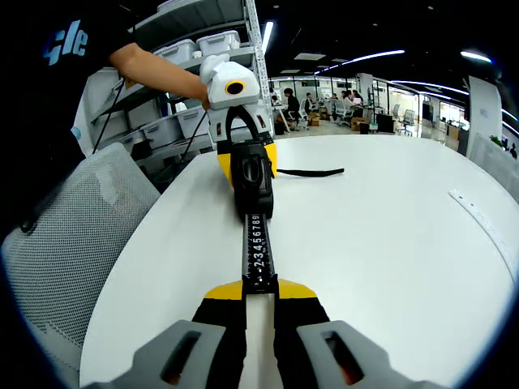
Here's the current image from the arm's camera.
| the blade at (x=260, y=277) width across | 2.4 cm |
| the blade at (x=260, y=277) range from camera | 11.8 cm |
